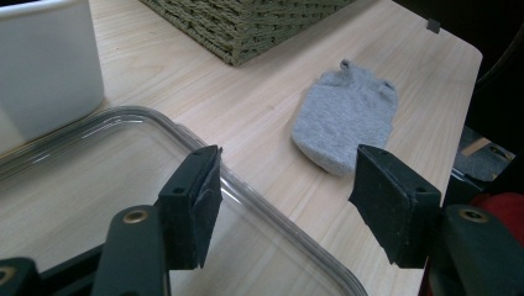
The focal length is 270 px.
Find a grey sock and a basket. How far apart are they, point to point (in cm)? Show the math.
Grey sock: pixel (347, 107), depth ~ 23.3 cm
Basket: pixel (239, 27), depth ~ 20.9 cm
Offset across the image ~ 11.0 cm
Depth offset = 23.3 - 20.9 = 2.4 cm
Distance = sqrt(offset across the image**2 + depth offset**2) = sqrt(11.0**2 + 2.4**2) = 11.3 cm
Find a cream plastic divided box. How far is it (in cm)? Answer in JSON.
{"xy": [51, 84], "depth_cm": 13.4}
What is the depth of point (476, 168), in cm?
125.2
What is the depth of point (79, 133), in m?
0.159
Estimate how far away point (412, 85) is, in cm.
30.0
